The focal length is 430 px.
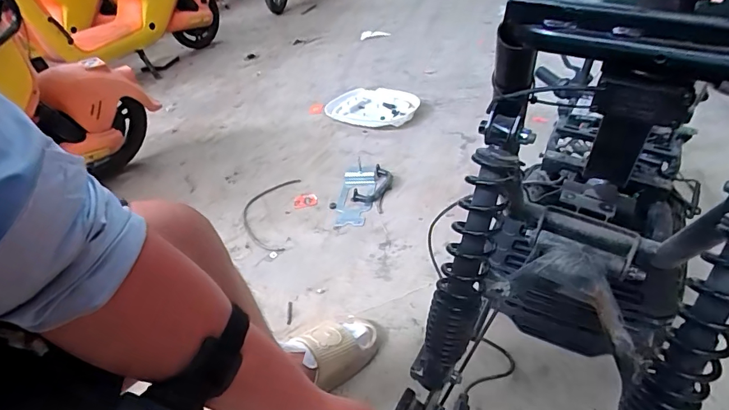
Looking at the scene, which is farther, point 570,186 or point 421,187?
point 421,187

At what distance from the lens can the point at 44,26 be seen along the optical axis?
171.9 cm

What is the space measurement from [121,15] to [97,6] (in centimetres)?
28.0

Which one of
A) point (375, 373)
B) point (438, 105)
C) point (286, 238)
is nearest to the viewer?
point (375, 373)

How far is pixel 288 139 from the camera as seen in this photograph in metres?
1.547

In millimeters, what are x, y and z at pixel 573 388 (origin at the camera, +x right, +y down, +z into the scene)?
(352, 310, 731)

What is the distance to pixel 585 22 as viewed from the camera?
29.4 cm

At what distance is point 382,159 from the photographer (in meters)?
1.403

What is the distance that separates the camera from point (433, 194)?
122.1 cm

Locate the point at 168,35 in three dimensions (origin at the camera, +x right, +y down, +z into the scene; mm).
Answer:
(-1069, -928, 2372)

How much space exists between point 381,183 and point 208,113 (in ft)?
2.882

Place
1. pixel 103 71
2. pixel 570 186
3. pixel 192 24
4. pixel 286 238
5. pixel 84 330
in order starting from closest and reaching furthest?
pixel 84 330 < pixel 570 186 < pixel 286 238 < pixel 103 71 < pixel 192 24

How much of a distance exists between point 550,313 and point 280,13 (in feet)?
8.243

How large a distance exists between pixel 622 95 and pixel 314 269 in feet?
2.768

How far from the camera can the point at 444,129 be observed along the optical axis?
1.526 m

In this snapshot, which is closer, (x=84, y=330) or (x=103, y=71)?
(x=84, y=330)

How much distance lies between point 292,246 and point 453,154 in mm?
593

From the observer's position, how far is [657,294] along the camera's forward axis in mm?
677

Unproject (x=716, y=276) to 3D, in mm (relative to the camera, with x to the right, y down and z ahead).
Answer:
(267, 55, 330)

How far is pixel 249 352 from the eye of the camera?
0.361 metres

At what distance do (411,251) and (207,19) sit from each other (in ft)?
5.978

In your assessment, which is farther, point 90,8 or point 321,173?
point 90,8

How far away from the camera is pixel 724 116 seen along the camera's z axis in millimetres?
1295
